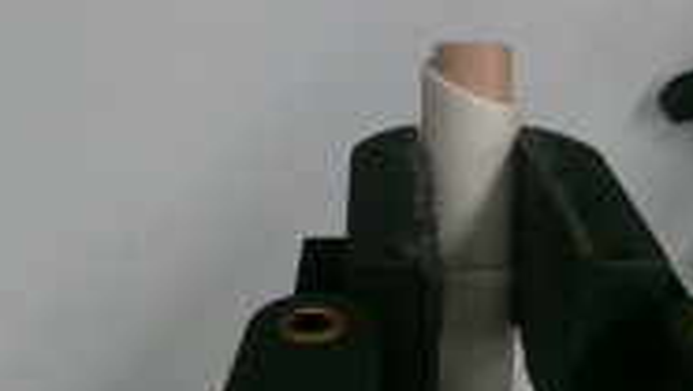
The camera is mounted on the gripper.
> Please identify which of point (16, 91) and point (460, 351) is nearest the camera.
point (460, 351)
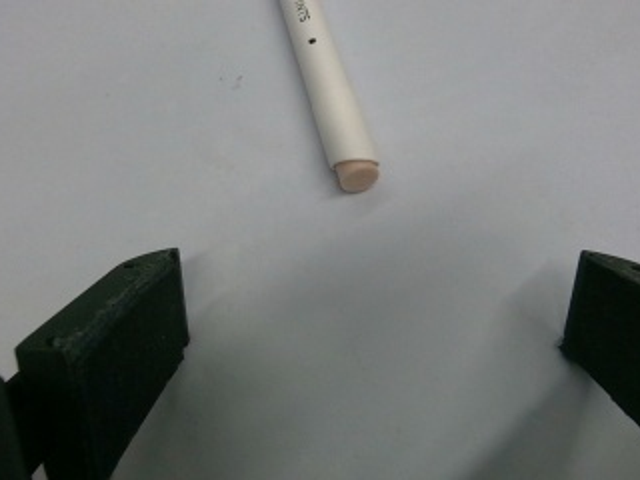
> Please identify which of point (165, 73) and point (347, 97) is nearest the camera.
point (347, 97)
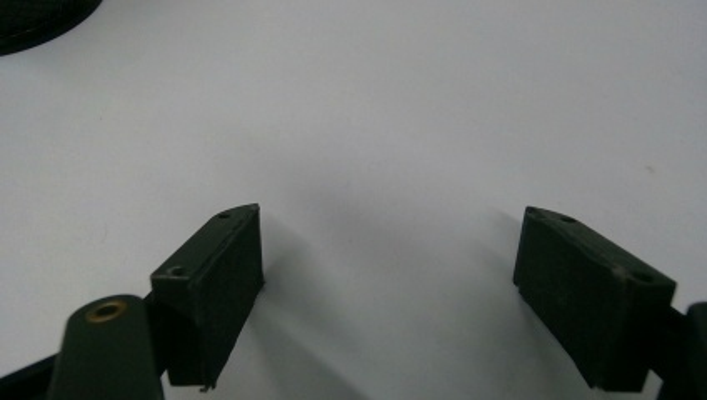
> Please identify which of point (672, 165) and point (225, 324) is nearest the camera.
point (225, 324)
